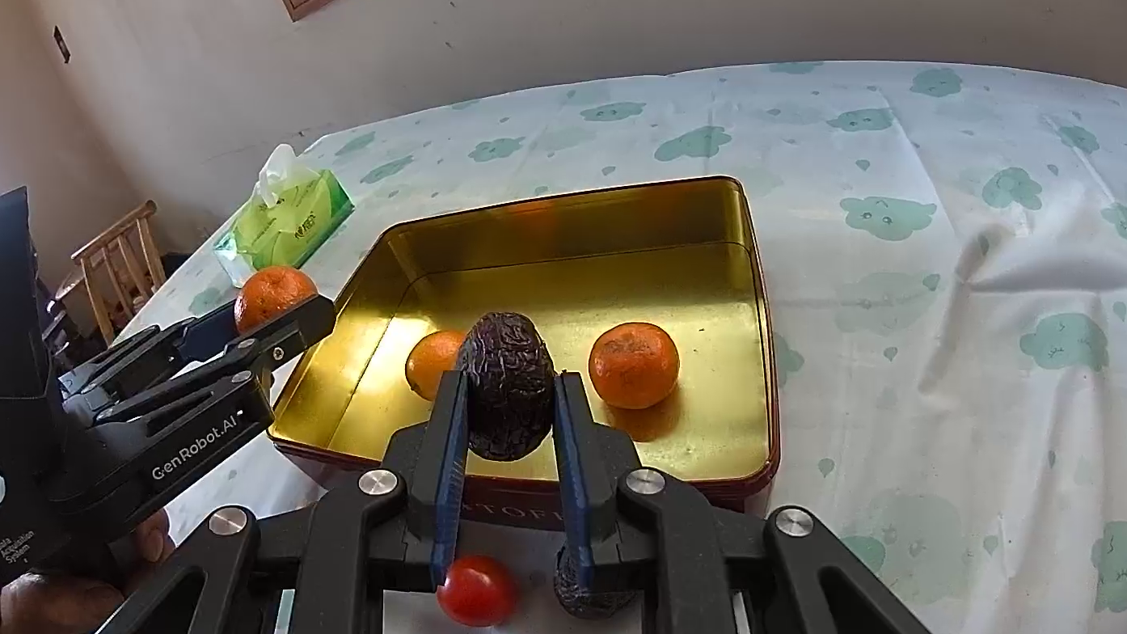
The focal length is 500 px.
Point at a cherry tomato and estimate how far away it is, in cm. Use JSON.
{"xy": [477, 590], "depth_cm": 15.7}
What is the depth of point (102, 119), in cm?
171.7
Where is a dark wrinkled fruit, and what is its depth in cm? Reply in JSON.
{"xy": [507, 396], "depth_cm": 11.3}
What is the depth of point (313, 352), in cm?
26.9
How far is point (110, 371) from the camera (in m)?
0.161
